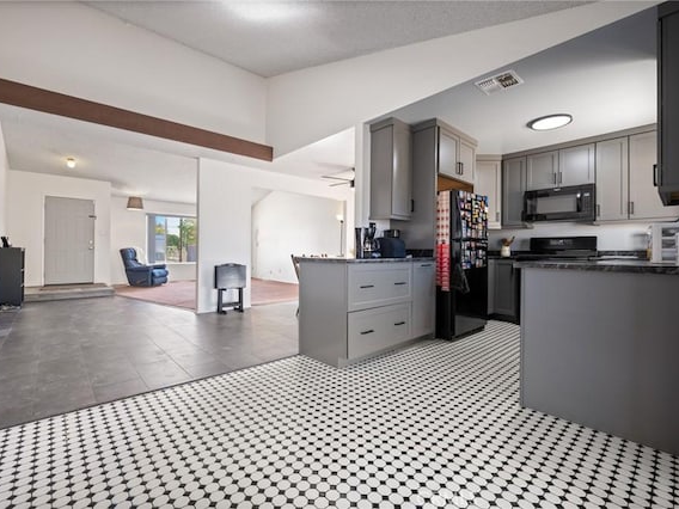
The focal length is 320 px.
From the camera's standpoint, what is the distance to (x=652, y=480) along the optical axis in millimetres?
1440

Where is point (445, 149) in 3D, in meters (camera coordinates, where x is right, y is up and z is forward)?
(1.20, 1.19, 3.73)

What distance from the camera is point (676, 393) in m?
1.63

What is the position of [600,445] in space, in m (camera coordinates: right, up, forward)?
(1.34, -0.98, 1.72)

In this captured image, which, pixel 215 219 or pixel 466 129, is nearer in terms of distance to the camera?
pixel 466 129

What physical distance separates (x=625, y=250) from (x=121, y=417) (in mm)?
5660

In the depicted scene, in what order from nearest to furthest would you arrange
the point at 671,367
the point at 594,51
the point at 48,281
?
the point at 671,367, the point at 594,51, the point at 48,281

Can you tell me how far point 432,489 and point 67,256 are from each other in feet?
28.9

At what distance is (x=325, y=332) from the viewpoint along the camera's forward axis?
112 inches

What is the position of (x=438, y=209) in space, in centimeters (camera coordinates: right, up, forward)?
(108, 50, 362)

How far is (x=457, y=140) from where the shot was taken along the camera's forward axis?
12.8ft

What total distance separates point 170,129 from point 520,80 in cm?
393

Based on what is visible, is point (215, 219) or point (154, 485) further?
point (215, 219)

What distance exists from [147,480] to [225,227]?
4335 millimetres

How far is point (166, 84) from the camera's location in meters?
4.13

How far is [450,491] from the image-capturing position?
1332 mm

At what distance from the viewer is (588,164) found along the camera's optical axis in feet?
14.0

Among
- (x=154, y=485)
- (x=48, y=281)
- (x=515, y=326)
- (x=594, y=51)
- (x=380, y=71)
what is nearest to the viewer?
(x=154, y=485)

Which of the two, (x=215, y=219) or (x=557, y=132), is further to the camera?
(x=215, y=219)

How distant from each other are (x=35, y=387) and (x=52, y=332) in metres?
1.92

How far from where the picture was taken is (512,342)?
364 cm

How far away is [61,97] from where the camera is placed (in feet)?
10.9

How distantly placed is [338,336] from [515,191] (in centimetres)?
371
